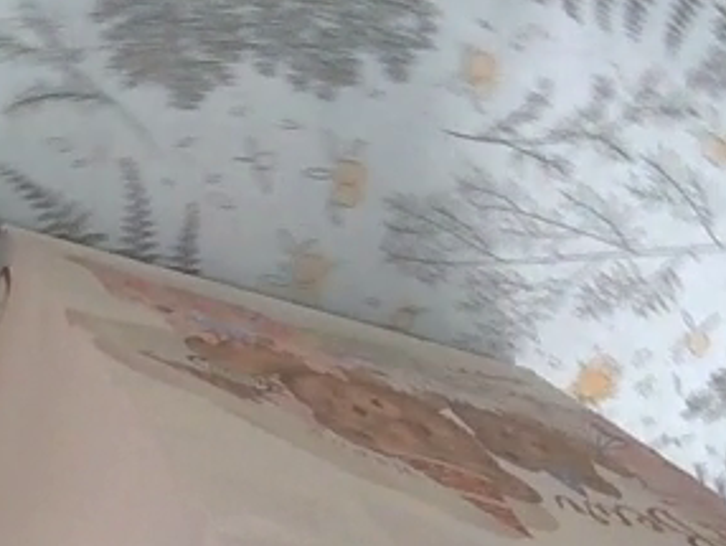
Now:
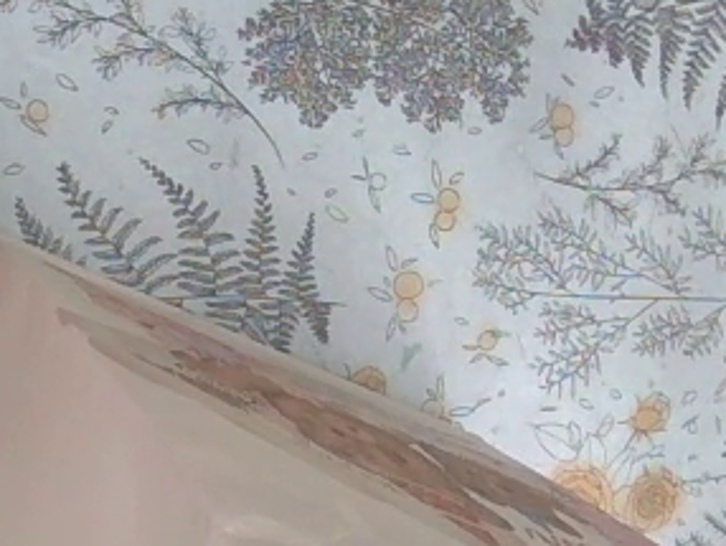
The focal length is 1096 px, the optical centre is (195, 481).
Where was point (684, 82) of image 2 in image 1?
[627, 10]
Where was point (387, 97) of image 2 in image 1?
[269, 67]
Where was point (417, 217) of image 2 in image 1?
[314, 194]
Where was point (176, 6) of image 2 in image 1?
out of view
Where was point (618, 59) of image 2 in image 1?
out of view
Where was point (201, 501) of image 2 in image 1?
moved
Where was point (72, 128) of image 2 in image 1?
out of view
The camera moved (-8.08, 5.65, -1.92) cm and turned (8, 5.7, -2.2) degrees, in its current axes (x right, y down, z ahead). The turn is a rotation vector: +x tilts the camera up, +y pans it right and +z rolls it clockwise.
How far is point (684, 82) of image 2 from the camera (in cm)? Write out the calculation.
Match in image 1: (627, 10)
Lens distortion: small
With the camera's turn undone = (627, 10) rotated by (-8, -5.7, 2.2) degrees = (502, 208)
Parallax in x = 502 - 684 = -182 px
Pixels from centre = 502 - 195 = 307 px
Depth = (focal length * move right - pixels from centre * move ahead) / parallax = (1096 * (-8.08) - 307 * (-1.92)) / (-182) = (-8855.68 - (-589.44)) / (-182) = -8266.24 / (-182) = 45.4 cm
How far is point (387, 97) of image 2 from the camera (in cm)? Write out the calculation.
Match in image 1: (269, 67)
Lens distortion: small
With the camera's turn undone = (269, 67) rotated by (-8, -5.7, 2.2) degrees = (171, 236)
Parallax in x = 171 - 387 = -216 px
Pixels from centre = 171 - 195 = -24 px
Depth = (focal length * move right - pixels from centre * move ahead) / parallax = (1096 * (-8.08) - (-24) * (-1.92)) / (-216) = (-8855.68 - 46.08) / (-216) = -8901.76 / (-216) = 41.2 cm
